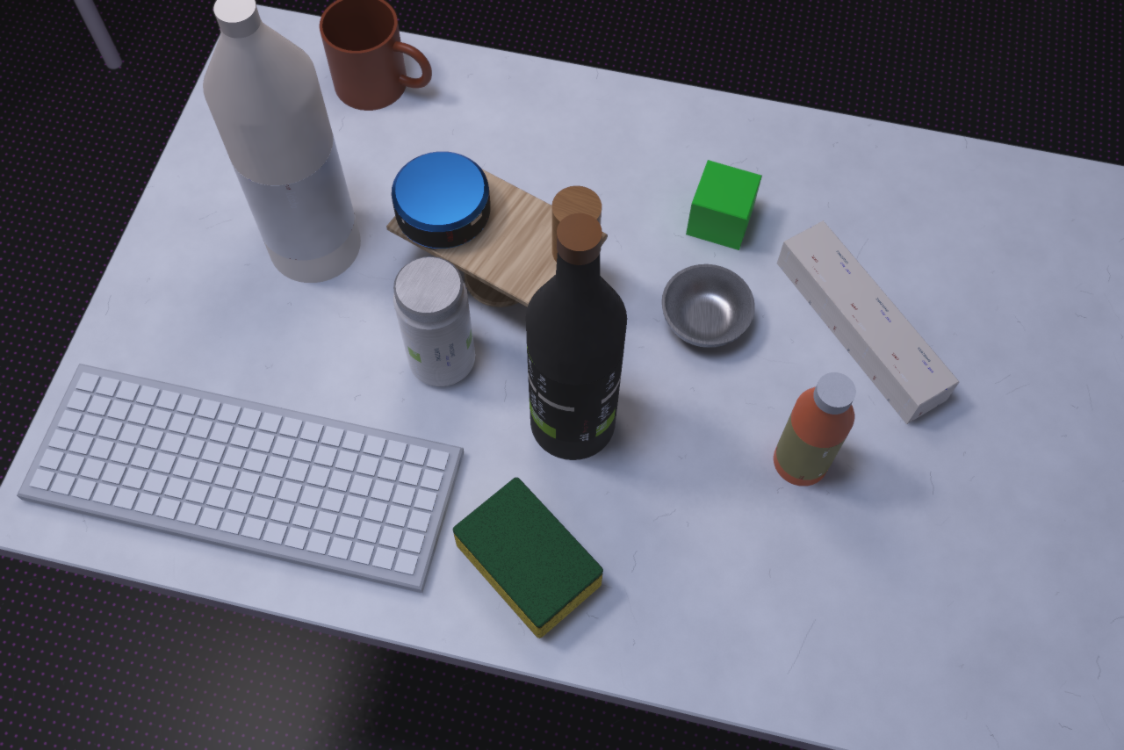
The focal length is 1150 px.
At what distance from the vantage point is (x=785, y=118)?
1.180 metres

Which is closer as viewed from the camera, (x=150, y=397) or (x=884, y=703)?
(x=884, y=703)

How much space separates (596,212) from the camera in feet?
3.110

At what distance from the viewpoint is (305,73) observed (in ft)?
2.916

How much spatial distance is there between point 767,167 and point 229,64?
54.3cm

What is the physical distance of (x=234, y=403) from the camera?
101.6 cm

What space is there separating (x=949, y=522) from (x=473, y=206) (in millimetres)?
490

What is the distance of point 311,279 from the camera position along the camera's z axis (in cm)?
108.3

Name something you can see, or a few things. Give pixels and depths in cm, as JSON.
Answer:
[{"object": "mug", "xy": [373, 67], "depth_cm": 112.7}, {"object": "bottle", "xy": [575, 347], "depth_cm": 83.3}]

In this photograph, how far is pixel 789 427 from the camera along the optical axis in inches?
36.98

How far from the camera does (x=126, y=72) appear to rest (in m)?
2.097

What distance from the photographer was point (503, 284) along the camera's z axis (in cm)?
99.5

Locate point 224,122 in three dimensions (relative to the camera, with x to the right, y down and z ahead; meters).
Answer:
(-0.261, -0.195, 0.888)

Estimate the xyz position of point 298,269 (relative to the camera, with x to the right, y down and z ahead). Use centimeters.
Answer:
(-24.5, -9.8, 106.7)

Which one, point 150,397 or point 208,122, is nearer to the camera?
point 150,397

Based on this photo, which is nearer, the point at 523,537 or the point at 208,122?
the point at 523,537

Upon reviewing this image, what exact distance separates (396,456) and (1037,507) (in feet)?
1.820

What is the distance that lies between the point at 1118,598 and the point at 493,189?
0.639 m
